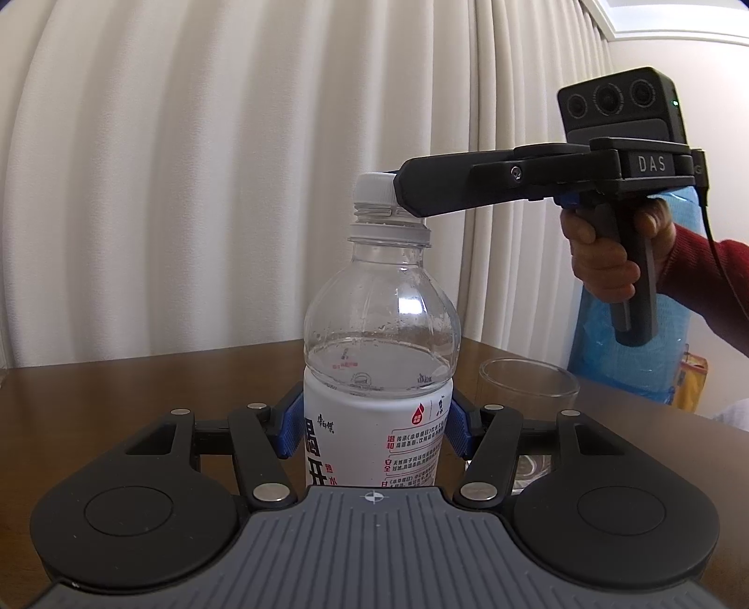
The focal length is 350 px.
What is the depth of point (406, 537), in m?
0.052
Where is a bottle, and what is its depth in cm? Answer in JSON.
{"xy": [379, 356], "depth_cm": 11.9}
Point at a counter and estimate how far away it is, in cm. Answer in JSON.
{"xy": [141, 389], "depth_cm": 32.9}
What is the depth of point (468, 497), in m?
0.063
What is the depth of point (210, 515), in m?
0.054
